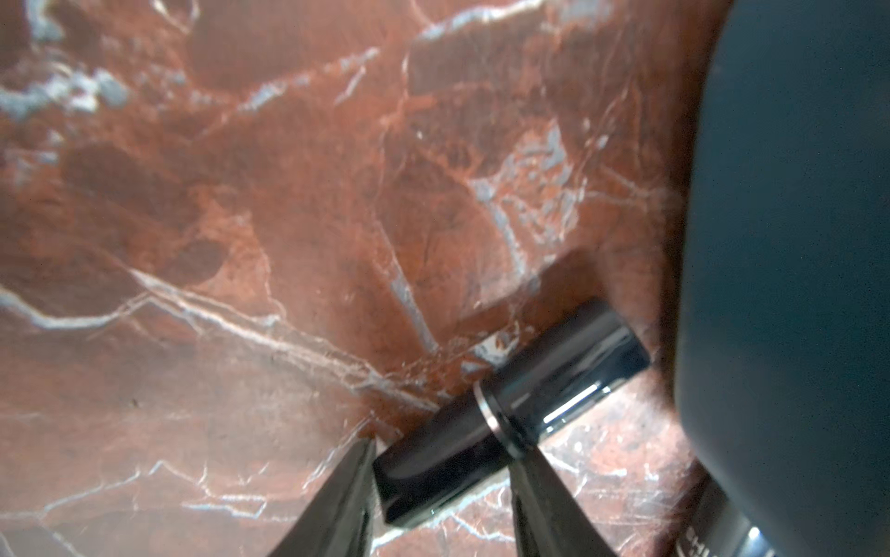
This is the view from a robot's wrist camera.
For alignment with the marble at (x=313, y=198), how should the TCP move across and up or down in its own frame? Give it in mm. Move the gripper 30 mm left and 71 mm up.
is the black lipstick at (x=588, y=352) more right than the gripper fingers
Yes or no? Yes.
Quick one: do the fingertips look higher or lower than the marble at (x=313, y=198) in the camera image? In the camera image, the fingertips appear lower than the marble at (x=313, y=198).
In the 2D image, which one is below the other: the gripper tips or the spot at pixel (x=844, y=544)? The spot at pixel (x=844, y=544) appears below the gripper tips in the 2D image.
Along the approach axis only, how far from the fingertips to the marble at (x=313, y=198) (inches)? Still 0.4 in.
